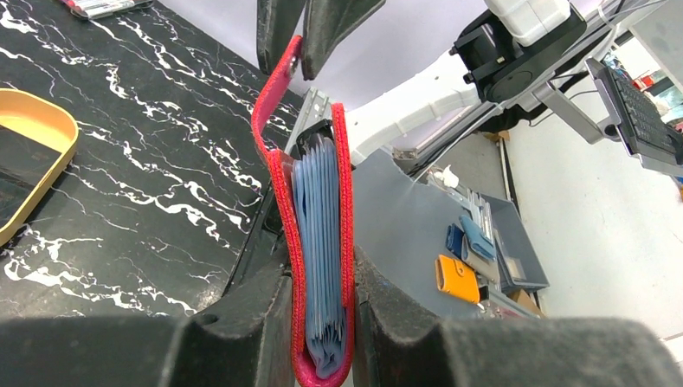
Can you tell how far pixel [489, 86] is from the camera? 46 centimetres
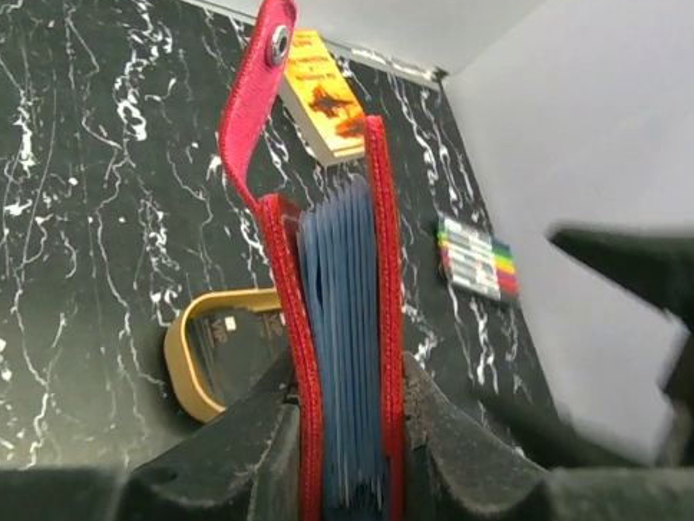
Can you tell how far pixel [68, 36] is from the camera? 58 centimetres
